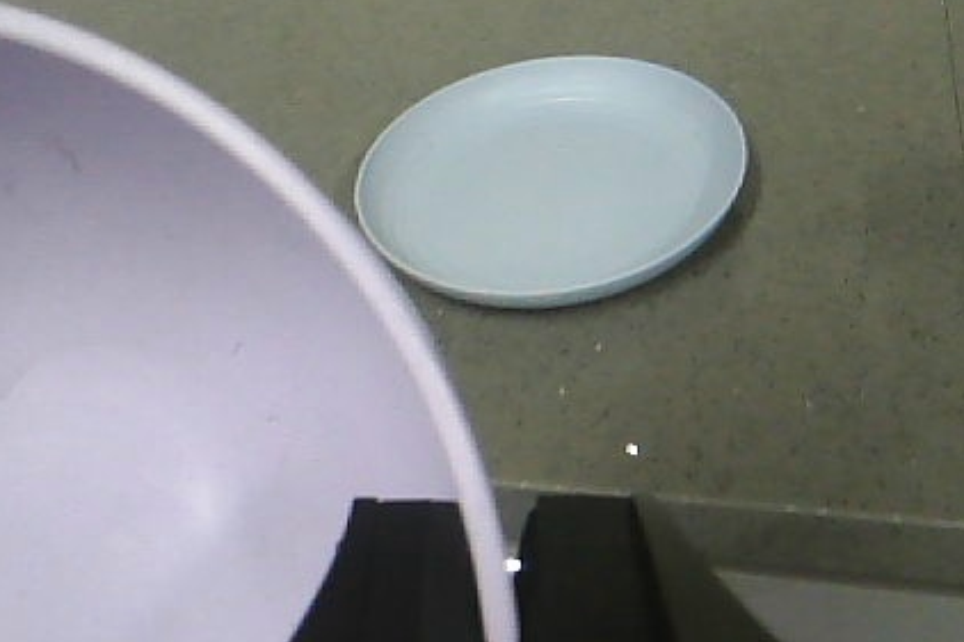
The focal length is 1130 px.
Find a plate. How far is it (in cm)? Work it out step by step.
Pixel: (544, 183)
Opposite edges: (358, 209), (747, 154)
Size in pixels = √((747 − 358)² + (209 − 154)²) = 393 px
Physical size ≈ 22.0 cm
Depth = focal length × physical size / size in pixels = 1130 × 22.0 / 393 = 63.3 cm
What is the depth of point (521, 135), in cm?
68.6
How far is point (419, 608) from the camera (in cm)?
9.6
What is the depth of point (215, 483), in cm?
16.9
